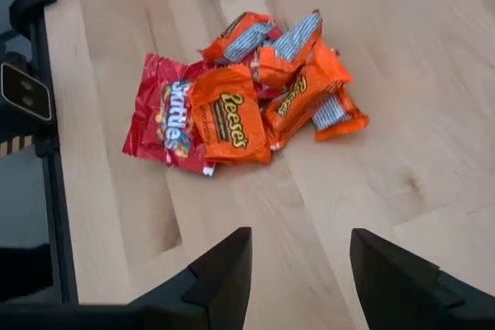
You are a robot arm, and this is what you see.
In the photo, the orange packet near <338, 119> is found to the right of the gripper.
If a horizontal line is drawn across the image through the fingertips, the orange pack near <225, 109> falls above it.
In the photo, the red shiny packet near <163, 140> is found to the left of the gripper.
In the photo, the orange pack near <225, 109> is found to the left of the gripper.
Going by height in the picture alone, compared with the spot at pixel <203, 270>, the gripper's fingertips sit higher.
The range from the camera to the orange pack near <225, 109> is 24.7 cm.
